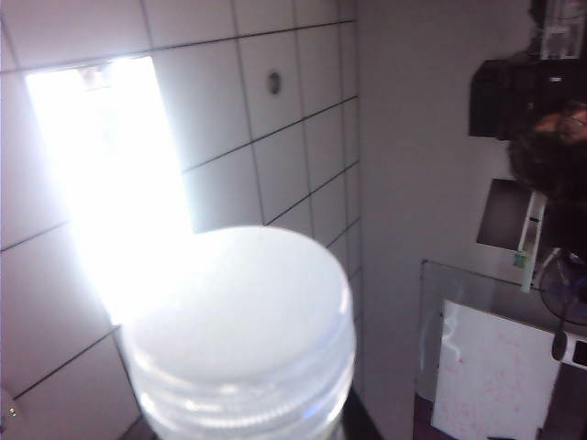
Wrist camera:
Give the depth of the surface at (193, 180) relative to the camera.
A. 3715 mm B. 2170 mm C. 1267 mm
B. 2170 mm

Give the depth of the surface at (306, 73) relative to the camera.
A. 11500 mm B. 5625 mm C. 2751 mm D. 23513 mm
C. 2751 mm

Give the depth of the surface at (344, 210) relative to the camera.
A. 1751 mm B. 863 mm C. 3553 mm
C. 3553 mm

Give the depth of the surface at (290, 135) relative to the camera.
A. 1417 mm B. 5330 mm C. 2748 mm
C. 2748 mm

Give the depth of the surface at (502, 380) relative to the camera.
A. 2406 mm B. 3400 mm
B. 3400 mm

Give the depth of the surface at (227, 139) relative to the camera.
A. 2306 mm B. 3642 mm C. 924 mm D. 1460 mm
A. 2306 mm

